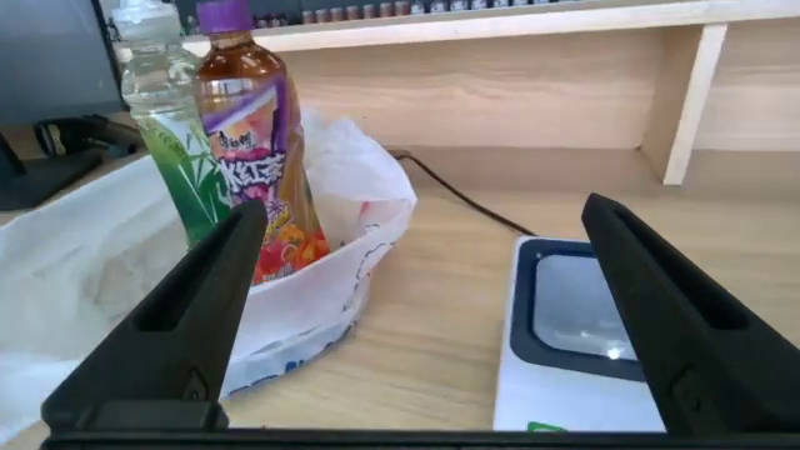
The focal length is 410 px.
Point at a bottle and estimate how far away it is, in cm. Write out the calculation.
Position in the image: (245, 93)
Edges: (212, 148), (300, 122)
Size in pixels = √((300 - 212)² + (148 - 122)²) = 92 px
Real size ≈ 5.9 cm
Depth = focal length × real size / size in pixels = 410 × 5.9 / 92 = 26.3 cm
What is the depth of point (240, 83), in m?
0.241
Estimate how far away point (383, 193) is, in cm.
33.3
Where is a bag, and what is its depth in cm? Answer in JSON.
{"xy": [84, 268], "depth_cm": 35.3}
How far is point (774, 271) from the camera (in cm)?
31.2
